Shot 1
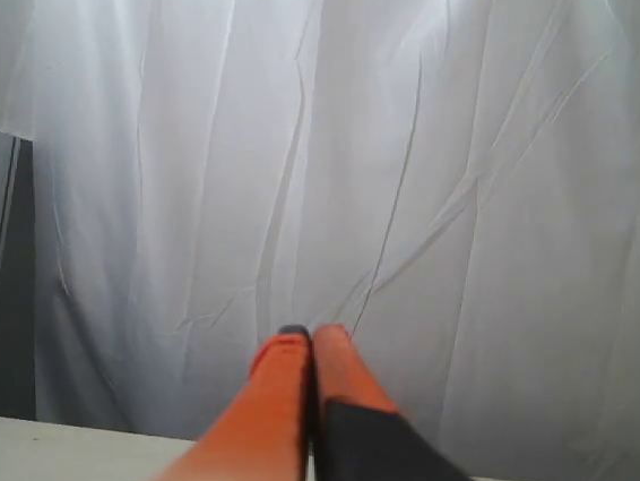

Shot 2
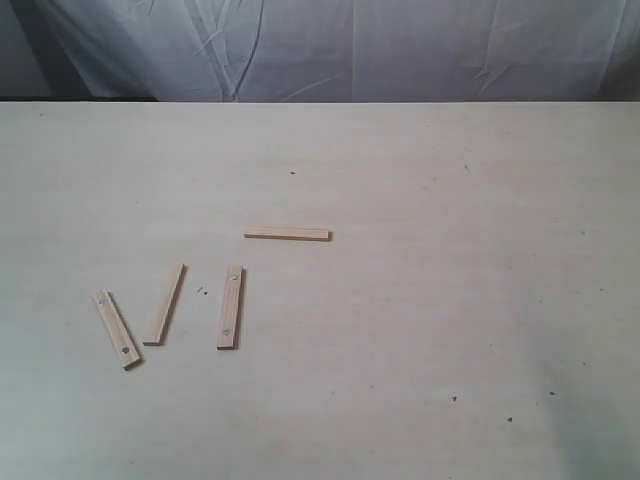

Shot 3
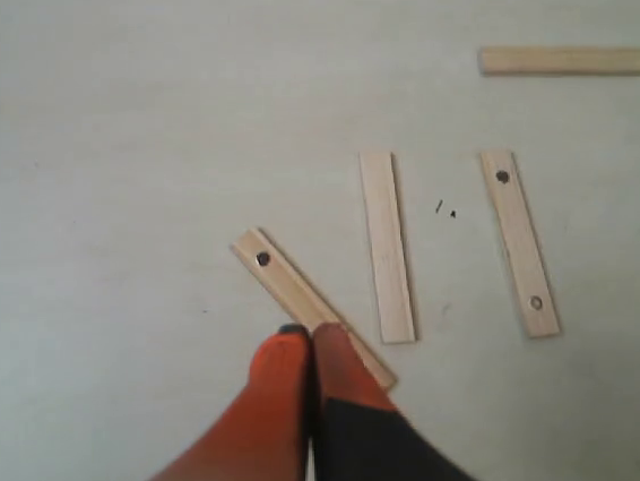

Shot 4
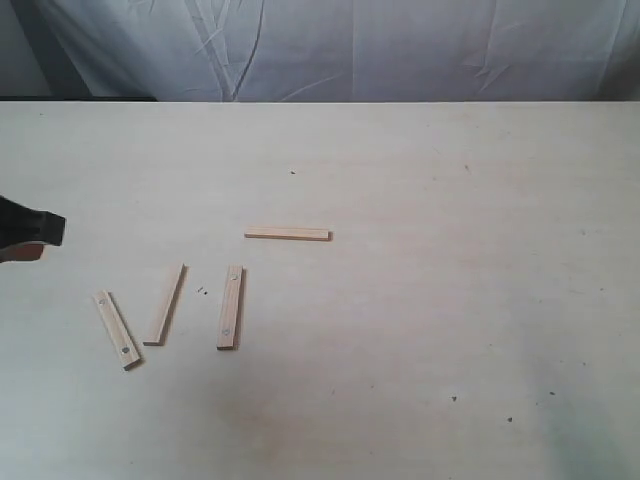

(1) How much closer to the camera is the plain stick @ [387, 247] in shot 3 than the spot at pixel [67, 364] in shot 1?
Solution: 63 centimeters
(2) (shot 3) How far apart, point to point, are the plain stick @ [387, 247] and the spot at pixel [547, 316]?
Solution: approximately 9 centimeters
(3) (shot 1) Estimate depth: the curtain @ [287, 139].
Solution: approximately 80 centimeters
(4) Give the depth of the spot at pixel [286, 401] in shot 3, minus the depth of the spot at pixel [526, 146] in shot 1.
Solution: -75 centimeters
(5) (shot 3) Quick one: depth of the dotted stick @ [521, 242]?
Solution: approximately 32 centimeters
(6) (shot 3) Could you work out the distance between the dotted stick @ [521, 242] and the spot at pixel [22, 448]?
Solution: approximately 28 centimeters
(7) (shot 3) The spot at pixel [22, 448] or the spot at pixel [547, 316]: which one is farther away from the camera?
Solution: the spot at pixel [547, 316]
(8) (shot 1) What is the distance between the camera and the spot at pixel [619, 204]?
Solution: approximately 86 centimeters
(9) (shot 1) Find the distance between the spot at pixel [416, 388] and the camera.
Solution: approximately 88 centimeters
